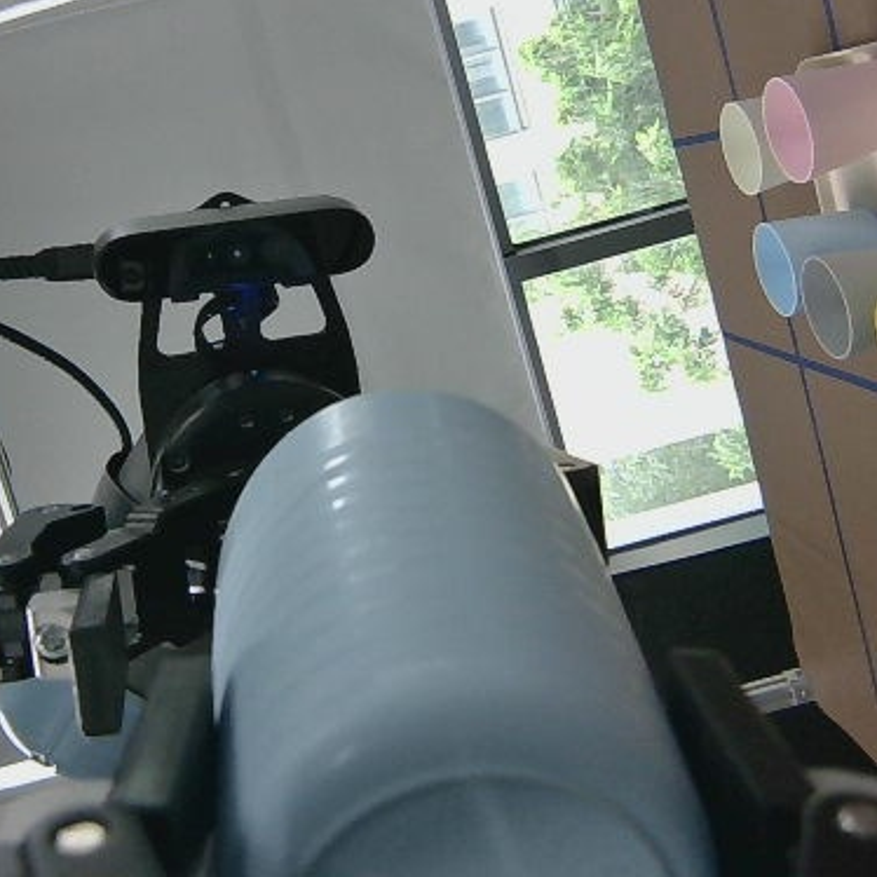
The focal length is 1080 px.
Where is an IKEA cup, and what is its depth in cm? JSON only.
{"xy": [784, 245], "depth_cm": 85.4}
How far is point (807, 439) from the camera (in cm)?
116.9
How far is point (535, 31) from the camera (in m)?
2.327
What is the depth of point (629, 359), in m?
2.388
